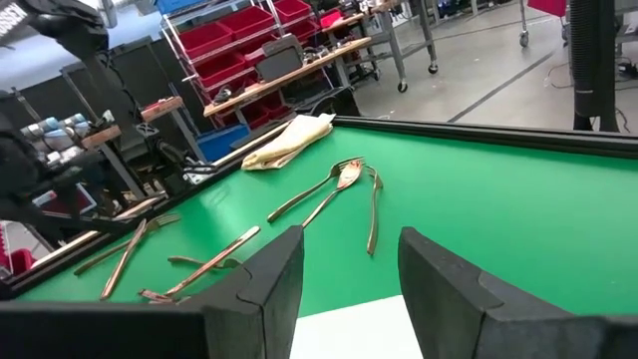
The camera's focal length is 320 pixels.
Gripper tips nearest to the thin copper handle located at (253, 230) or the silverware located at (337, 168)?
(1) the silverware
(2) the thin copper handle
(2)
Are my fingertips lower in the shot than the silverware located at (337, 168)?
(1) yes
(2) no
(1)
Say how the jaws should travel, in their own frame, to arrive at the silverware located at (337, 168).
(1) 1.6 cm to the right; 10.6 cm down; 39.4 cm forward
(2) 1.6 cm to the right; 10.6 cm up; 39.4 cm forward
(1)
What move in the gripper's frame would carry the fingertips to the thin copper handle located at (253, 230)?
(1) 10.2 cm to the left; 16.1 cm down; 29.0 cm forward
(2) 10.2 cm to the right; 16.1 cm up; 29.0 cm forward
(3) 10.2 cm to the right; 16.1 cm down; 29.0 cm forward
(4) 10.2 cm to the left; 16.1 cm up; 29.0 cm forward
(1)
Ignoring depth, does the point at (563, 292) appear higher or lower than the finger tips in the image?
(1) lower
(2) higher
(1)
